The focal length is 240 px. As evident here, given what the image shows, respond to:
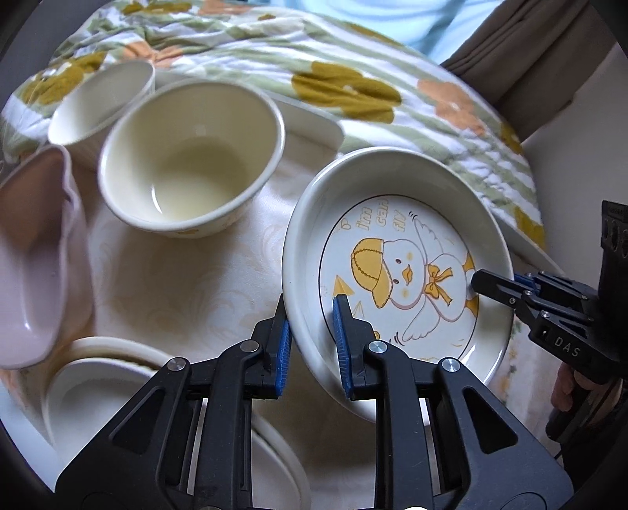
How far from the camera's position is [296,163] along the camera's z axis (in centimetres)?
18.2

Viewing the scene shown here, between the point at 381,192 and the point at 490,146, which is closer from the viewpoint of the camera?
the point at 381,192

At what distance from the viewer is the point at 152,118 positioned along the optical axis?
12.1 cm

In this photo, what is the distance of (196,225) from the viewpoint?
0.100 metres

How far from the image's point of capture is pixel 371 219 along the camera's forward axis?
0.148 metres

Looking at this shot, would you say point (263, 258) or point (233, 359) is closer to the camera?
point (233, 359)

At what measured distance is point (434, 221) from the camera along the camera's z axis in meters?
0.161

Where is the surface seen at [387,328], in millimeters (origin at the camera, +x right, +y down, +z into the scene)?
(41, 49, 128)

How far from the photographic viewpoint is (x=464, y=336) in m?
0.139

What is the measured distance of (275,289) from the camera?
151 mm

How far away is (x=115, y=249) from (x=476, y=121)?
1.013 meters

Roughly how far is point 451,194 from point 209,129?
0.594 feet

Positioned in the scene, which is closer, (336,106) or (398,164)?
(398,164)

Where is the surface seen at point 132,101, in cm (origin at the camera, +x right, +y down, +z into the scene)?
(-11.9, -9.2, 10.4)

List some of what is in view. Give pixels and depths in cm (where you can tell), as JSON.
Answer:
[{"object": "smaller bowl", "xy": [102, 102]}, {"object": "pink dish", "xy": [35, 255]}, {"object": "cream bowl", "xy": [192, 165], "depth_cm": 15.9}]

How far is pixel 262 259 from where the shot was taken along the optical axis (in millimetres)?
156

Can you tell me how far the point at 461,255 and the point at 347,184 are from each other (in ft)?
0.342

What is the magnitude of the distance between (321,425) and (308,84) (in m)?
0.614
